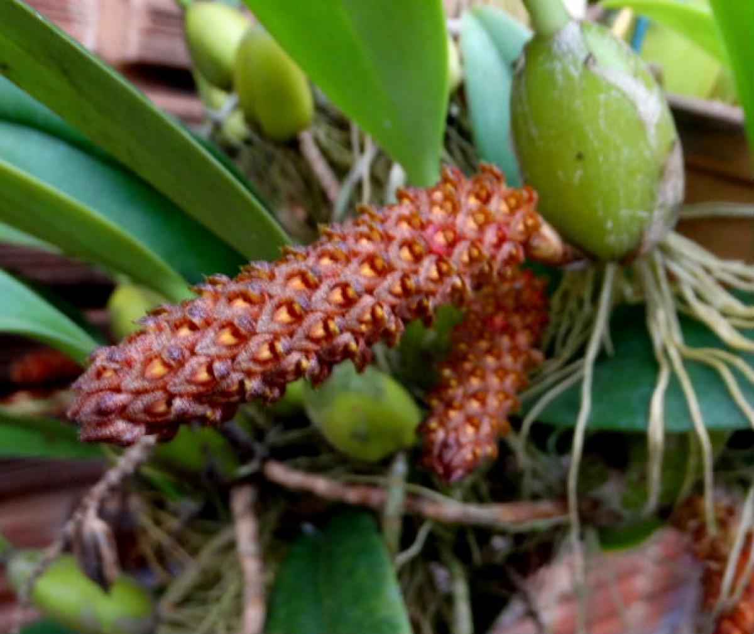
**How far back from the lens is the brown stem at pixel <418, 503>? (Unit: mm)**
It's roughly 175 mm from the lens.

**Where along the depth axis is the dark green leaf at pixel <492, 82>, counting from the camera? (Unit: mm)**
I'd estimate 199 mm.

